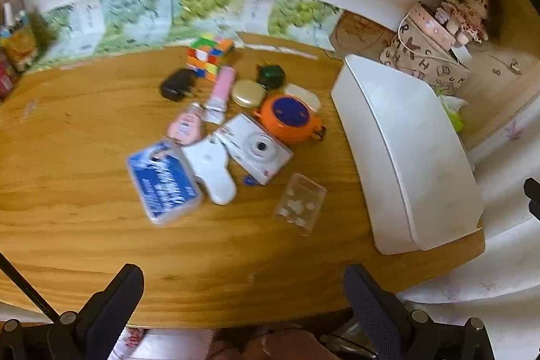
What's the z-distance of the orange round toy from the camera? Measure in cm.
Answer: 29.4
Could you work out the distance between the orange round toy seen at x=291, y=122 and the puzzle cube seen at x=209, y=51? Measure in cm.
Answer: 16.0
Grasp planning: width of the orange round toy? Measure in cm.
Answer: 7.7
